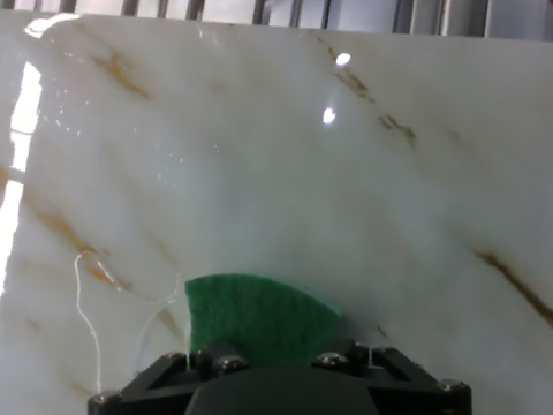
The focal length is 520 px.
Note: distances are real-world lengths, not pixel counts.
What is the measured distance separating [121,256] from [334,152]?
5.25 inches

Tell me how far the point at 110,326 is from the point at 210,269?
66 millimetres

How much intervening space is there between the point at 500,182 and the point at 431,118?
49 mm

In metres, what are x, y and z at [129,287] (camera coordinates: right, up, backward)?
(-0.082, -0.045, -0.296)

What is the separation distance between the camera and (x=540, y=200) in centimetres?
26.7

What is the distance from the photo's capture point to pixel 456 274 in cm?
27.1

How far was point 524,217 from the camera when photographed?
0.879ft

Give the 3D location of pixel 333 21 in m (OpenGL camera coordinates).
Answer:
(0.032, 0.105, -0.294)

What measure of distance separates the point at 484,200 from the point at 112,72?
221mm

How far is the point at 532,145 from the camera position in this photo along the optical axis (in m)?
0.27

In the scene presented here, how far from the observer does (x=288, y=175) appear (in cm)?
28.7

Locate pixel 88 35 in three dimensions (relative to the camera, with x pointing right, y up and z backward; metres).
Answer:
(-0.111, 0.102, -0.311)

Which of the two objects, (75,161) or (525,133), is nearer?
(525,133)

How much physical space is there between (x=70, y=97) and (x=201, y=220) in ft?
0.35

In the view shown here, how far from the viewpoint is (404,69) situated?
283mm

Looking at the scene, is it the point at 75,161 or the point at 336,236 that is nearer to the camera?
the point at 336,236

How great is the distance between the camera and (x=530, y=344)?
26.4cm

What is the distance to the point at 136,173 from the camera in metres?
0.30

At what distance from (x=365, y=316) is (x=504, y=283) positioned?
73 millimetres

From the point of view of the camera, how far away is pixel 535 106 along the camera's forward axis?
10.69 inches
